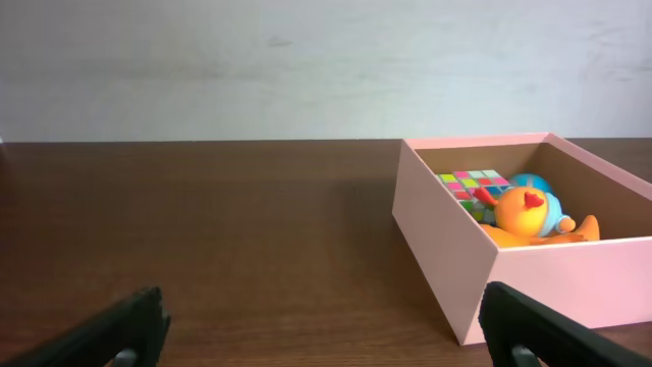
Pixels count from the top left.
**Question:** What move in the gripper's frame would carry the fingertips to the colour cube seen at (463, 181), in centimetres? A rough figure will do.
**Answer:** right 16 cm, then down 9 cm, then forward 27 cm

